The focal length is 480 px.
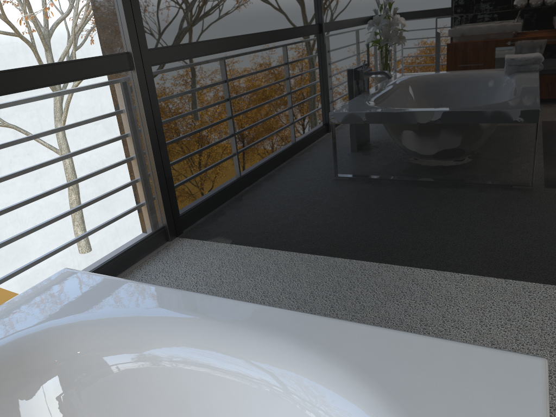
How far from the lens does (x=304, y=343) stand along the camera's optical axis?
103cm

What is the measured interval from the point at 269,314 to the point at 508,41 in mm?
1370

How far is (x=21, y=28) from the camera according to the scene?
370 cm

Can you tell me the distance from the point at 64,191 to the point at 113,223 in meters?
0.58

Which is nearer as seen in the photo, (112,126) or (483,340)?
(483,340)

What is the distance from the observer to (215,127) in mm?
2485

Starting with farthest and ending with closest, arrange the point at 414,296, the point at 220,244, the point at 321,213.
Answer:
1. the point at 220,244
2. the point at 321,213
3. the point at 414,296

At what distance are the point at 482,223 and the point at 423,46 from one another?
779 mm

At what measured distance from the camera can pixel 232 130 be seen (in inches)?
96.2

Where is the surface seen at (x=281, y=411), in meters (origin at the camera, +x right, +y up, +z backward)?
(0.01, -0.42, -0.98)

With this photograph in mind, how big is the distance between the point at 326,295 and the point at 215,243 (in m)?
0.87

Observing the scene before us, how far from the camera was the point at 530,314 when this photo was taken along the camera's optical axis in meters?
1.85

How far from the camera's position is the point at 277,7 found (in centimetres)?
211

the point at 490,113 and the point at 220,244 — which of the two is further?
the point at 220,244

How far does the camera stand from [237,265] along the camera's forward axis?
2.48m

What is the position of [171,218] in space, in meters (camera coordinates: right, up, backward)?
(-0.63, -0.09, -2.84)

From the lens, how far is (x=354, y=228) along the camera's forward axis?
7.67 ft

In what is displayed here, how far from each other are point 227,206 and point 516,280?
1457mm

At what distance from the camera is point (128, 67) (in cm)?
248

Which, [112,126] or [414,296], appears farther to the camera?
[112,126]

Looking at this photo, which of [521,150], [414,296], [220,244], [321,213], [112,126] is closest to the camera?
[521,150]

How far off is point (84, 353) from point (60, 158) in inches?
194

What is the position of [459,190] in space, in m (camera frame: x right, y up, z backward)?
(0.77, 0.05, -2.05)
